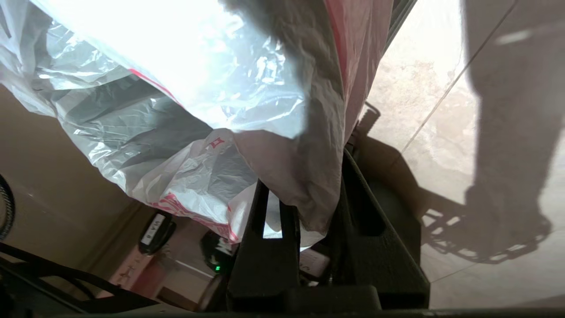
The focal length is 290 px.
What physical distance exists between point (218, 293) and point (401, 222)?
386mm

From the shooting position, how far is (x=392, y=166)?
54.0 cm

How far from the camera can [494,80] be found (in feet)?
1.144

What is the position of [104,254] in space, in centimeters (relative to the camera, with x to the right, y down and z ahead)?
(-52.0, 27.3, 81.6)

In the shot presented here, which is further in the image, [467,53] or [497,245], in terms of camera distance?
[497,245]

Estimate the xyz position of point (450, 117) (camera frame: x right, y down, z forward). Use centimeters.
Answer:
(24.8, -6.3, 41.2)

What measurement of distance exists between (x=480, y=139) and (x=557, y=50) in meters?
0.147

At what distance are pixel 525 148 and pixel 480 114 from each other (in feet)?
0.286

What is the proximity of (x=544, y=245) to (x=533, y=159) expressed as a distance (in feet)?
0.758

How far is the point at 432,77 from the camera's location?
376mm

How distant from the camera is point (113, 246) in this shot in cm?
82.8

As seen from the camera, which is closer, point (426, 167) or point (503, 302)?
point (426, 167)

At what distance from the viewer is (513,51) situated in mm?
318

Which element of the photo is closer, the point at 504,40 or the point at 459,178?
the point at 504,40

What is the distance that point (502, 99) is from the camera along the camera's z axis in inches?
14.29

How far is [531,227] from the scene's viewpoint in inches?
19.76

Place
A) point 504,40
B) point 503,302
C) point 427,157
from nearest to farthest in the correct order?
point 504,40 < point 427,157 < point 503,302

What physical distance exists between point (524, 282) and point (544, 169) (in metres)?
0.348

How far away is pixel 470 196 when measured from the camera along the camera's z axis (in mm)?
515

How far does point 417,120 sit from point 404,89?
6.2cm

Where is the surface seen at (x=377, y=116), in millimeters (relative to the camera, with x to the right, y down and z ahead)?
(154, -71, 457)

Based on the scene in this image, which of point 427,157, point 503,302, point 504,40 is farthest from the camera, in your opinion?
point 503,302

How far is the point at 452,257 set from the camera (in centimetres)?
68.2
